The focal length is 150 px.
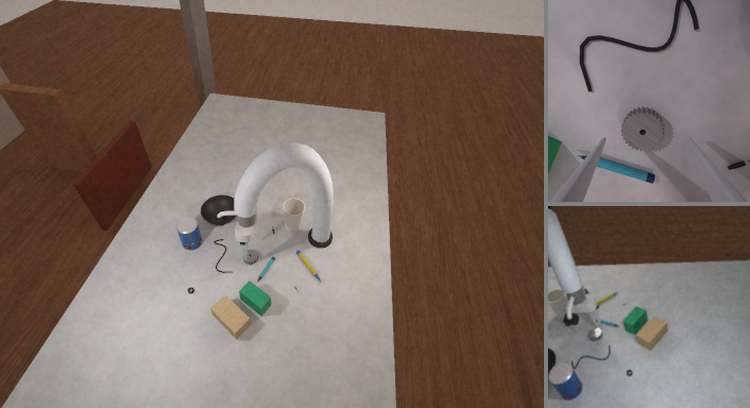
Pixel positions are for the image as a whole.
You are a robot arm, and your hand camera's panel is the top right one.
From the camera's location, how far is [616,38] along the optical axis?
0.547ft

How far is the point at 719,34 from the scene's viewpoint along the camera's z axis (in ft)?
0.547

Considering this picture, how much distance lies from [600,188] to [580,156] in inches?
2.65

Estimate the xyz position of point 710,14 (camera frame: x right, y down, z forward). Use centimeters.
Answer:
(6.6, -9.3, 16.1)

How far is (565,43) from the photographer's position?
16.7 cm

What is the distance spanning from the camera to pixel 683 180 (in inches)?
8.72

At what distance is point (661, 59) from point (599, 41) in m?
0.075

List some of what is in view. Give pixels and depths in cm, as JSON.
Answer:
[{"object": "plug", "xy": [740, 164], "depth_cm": 20.7}, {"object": "gear", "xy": [644, 123], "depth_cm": 17.5}, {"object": "marker", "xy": [624, 170], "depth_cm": 20.3}]

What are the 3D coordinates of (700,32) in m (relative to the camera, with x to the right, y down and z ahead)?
(0.057, -0.077, 0.166)

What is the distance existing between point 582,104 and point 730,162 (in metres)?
0.220

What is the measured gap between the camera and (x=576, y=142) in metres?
0.203

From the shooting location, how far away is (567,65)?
17.4 cm

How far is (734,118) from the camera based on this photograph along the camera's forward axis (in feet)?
0.639

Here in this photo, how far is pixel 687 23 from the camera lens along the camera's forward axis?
6.43 inches

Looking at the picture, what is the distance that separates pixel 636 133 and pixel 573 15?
6.01 inches
